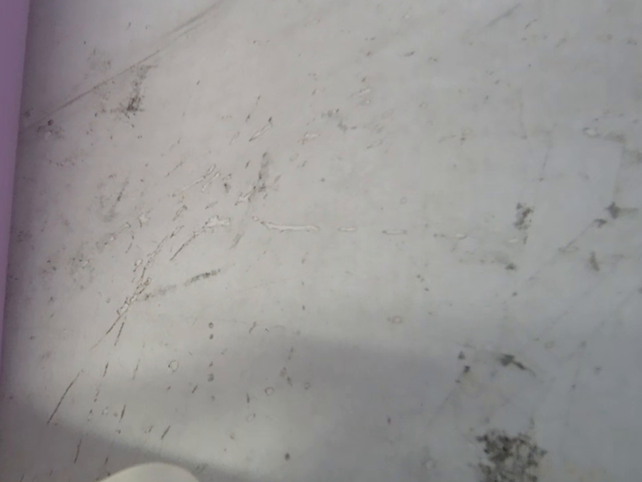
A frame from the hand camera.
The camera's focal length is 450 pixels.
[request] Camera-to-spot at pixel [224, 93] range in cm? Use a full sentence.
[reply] The scene depth at the spot at pixel [224, 93] is 19.0 cm.
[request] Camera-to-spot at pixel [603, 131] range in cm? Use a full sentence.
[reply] The scene depth at the spot at pixel [603, 131] is 17.0 cm.
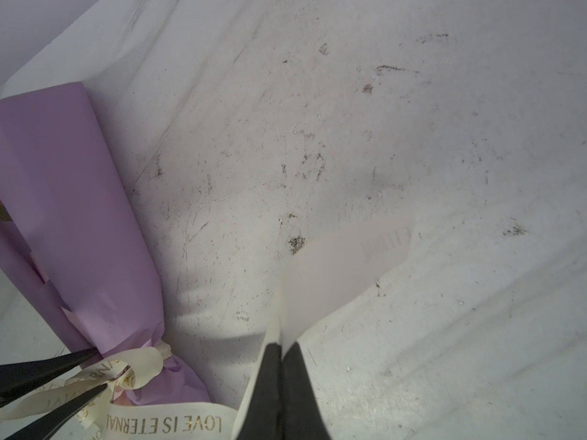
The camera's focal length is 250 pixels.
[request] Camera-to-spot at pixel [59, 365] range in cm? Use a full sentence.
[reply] The scene depth at the spot at pixel [59, 365] is 19.2 cm.
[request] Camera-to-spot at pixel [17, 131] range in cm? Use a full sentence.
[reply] The scene depth at the spot at pixel [17, 131] is 18.5 cm.
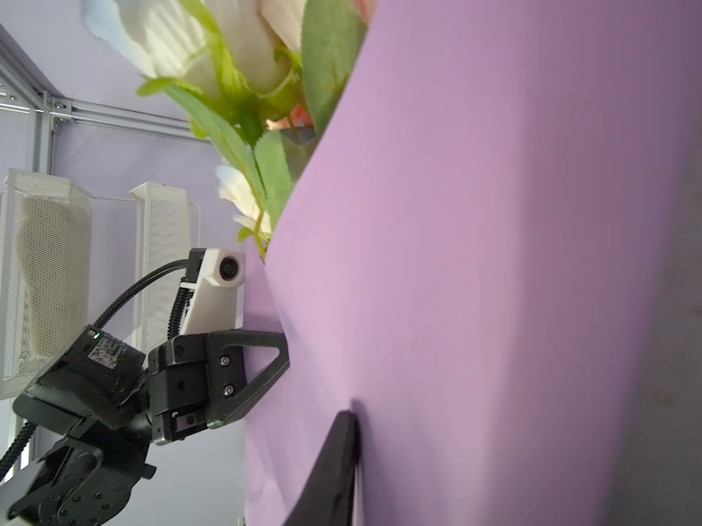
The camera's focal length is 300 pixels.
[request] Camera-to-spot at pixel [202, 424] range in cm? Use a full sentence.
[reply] The scene depth at the spot at pixel [202, 424] is 23.7 cm.
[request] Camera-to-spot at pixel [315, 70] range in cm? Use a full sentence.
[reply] The scene depth at the spot at pixel [315, 70] is 9.2 cm.
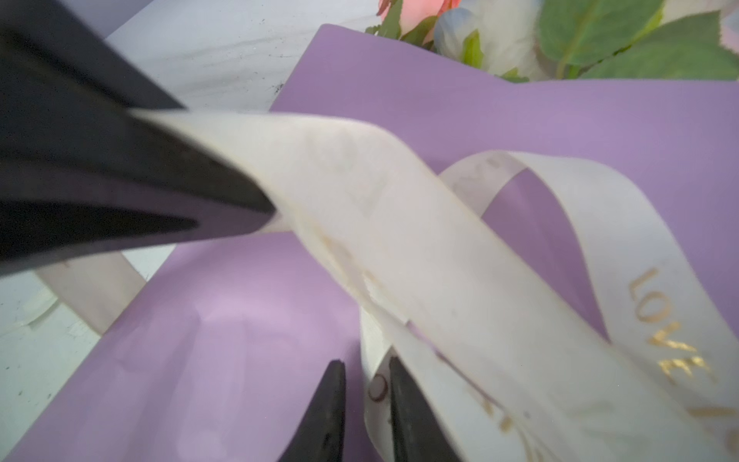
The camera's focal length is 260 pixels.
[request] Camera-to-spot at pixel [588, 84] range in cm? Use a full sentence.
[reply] The scene depth at the spot at pixel [588, 84] is 10.0 cm.
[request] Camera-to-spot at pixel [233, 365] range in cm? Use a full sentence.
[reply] The scene depth at the spot at pixel [233, 365] is 9.9 cm.
